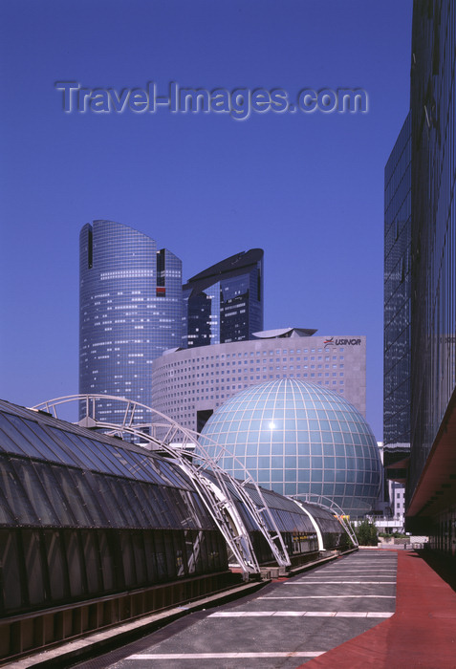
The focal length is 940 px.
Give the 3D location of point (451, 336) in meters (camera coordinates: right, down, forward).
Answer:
(5.90, 0.06, 24.78)

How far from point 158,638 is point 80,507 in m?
3.91

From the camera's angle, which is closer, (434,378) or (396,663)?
(396,663)

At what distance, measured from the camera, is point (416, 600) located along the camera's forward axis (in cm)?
3672

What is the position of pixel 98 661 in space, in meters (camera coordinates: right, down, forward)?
(-2.77, 7.02, 20.16)

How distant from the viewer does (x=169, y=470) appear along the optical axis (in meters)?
38.6

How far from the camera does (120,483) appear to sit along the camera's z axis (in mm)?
29406

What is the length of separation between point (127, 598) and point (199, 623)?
2917 millimetres

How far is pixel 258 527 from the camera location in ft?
174

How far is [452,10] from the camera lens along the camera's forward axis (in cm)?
2336

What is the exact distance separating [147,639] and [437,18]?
22.7 metres

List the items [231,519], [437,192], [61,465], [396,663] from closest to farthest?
[396,663], [61,465], [437,192], [231,519]

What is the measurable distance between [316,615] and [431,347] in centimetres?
1644

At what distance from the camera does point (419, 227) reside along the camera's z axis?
3125 inches

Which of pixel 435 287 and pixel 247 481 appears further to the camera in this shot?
pixel 247 481

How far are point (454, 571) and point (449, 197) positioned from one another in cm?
4339

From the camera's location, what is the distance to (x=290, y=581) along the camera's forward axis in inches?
1950

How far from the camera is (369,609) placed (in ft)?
107

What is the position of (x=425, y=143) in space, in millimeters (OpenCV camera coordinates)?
(11796, -11369, 56031)

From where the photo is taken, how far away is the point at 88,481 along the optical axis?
26.4 metres

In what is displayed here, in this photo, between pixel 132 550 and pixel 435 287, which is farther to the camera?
pixel 435 287

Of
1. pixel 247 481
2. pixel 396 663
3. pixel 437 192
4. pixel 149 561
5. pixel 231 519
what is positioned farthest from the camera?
pixel 247 481

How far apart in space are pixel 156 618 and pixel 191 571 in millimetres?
9248
